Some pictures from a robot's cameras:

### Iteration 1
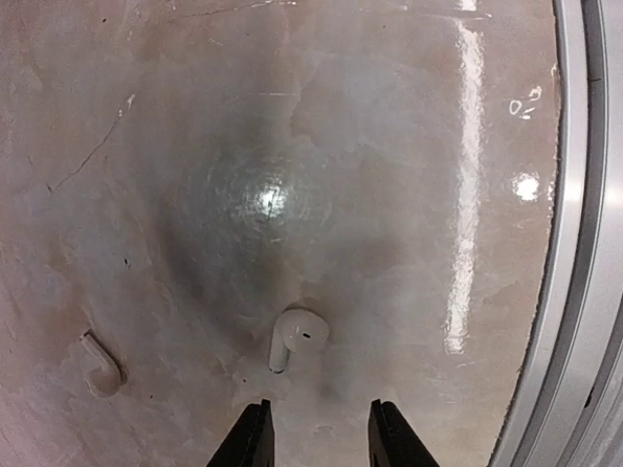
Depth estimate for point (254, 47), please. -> 4.3 inches
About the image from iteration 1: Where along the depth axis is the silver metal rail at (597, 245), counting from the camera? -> 4.2 inches

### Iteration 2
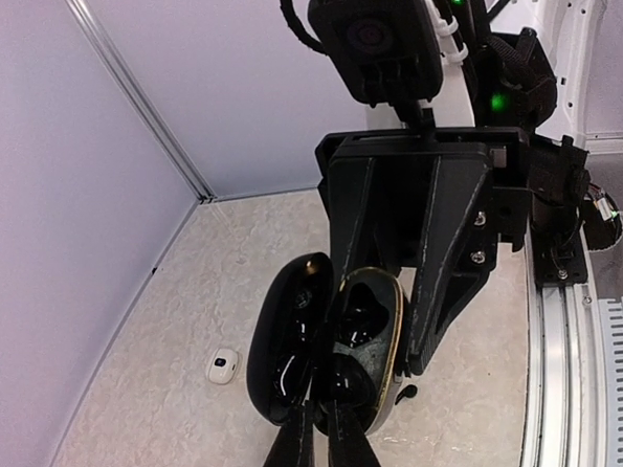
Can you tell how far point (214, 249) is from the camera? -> 28.2 inches
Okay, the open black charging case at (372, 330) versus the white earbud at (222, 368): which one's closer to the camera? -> The open black charging case
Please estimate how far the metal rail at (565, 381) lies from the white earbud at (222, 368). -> 16.8 inches
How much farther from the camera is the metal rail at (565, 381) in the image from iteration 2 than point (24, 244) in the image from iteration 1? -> 6.2 inches

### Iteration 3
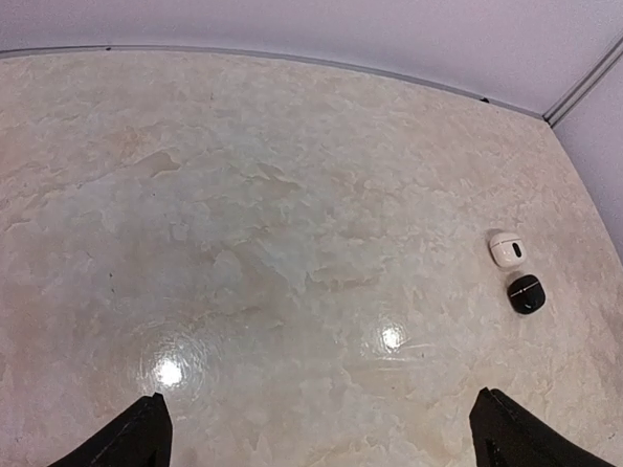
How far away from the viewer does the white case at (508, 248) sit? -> 15.6 inches
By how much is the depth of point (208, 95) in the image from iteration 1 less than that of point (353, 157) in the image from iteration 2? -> 1.5 inches
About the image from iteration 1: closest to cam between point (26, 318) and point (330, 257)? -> Point (330, 257)
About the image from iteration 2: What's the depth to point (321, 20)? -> 4.1 inches
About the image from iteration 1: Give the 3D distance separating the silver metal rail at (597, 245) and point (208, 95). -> 5.8 inches
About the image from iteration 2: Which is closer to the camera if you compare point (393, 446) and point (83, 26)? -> Point (393, 446)
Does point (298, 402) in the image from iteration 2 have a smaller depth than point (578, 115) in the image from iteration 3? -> Yes
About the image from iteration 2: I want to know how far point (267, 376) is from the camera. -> 4.0 inches
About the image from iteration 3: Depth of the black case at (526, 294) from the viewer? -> 14.7 inches
